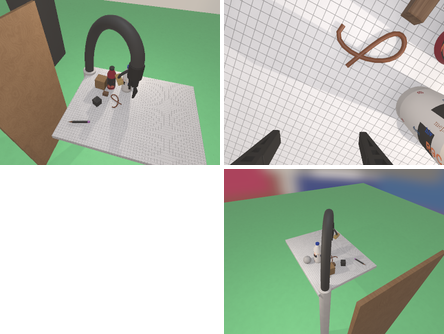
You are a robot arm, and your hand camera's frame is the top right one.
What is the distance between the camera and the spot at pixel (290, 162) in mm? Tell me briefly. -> 261 millimetres from the camera.
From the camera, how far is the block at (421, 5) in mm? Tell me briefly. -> Looks like 164 millimetres.
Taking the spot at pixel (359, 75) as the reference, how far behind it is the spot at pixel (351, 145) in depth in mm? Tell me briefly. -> The spot at pixel (351, 145) sits 32 millimetres further back.
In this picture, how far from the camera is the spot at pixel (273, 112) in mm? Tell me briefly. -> The camera is 235 millimetres from the spot at pixel (273, 112).
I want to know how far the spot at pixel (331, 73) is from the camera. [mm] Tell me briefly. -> 215 millimetres from the camera.
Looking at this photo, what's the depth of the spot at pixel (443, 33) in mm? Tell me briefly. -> That's 189 millimetres.
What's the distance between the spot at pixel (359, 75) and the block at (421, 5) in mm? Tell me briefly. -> Estimated: 112 millimetres.
